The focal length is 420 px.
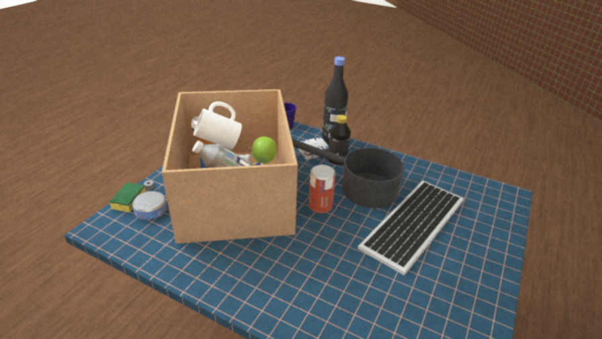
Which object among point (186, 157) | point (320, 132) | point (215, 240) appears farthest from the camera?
point (320, 132)

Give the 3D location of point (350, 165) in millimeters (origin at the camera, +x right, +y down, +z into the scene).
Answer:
(148, -13, 1271)

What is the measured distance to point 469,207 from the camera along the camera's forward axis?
120.5cm

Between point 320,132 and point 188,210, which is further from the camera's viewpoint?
point 320,132

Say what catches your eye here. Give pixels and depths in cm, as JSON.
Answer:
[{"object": "bottle", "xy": [339, 138], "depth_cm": 129.5}, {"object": "keyboard", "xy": [411, 227], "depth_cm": 110.7}, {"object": "can", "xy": [322, 188], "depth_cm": 110.9}]

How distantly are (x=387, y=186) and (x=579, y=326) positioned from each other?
1110 mm

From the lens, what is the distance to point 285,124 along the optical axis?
1112 mm

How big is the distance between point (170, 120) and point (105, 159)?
1.742ft

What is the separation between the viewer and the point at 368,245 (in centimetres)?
104.7

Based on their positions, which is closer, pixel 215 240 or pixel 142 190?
pixel 215 240

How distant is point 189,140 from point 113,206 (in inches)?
12.31

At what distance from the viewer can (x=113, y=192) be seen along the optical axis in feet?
7.157

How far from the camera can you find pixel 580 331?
160.6cm

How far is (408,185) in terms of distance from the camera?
4.190ft

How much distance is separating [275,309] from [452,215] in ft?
1.874

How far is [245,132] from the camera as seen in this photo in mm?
1348

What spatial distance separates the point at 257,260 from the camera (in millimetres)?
1018

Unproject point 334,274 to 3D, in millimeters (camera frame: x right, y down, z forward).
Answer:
(78, 246, 991)
